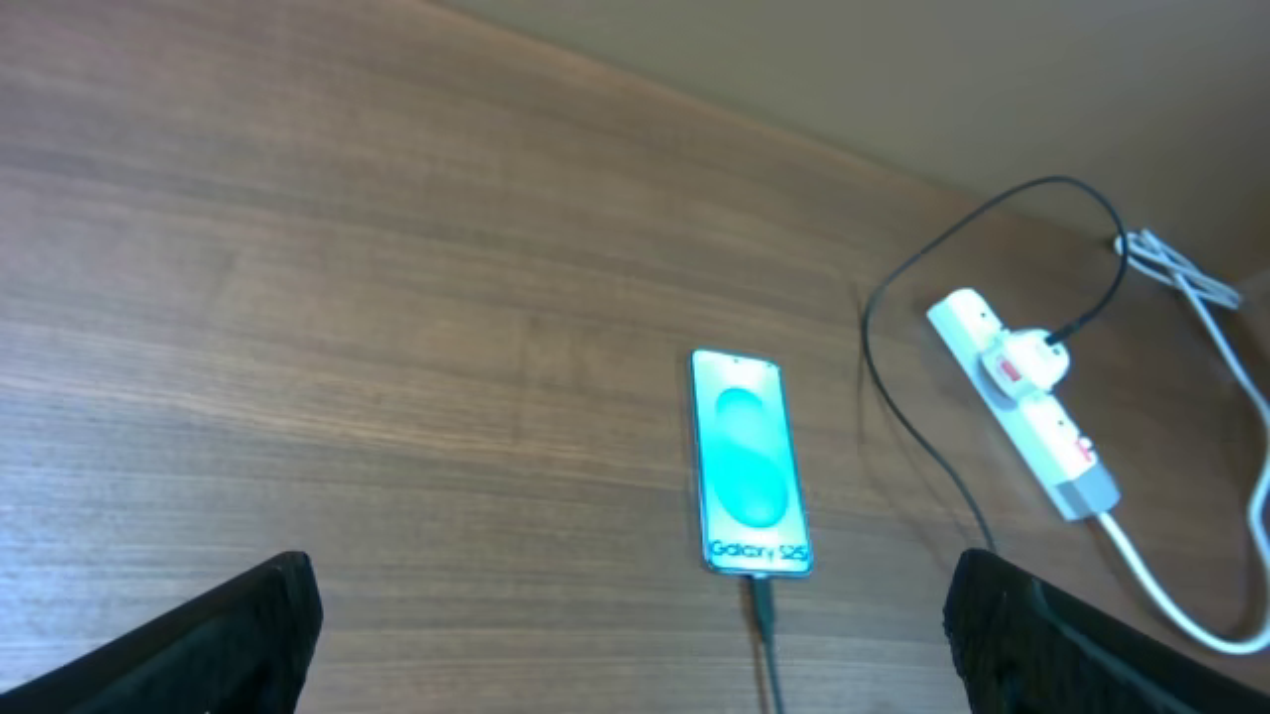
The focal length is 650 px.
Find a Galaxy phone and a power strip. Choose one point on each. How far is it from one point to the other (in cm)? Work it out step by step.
Galaxy phone: pixel (757, 538), depth ~ 38.1 cm
Power strip: pixel (1056, 449), depth ~ 51.0 cm
Difference across the image ~ 26.7 cm
Depth difference = 51.0 - 38.1 = 12.9 cm
Distance = sqrt(difference across the image**2 + depth difference**2) = sqrt(26.7**2 + 12.9**2) = 29.7 cm
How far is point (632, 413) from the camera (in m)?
0.400
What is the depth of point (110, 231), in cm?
33.1
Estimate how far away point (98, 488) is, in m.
0.275
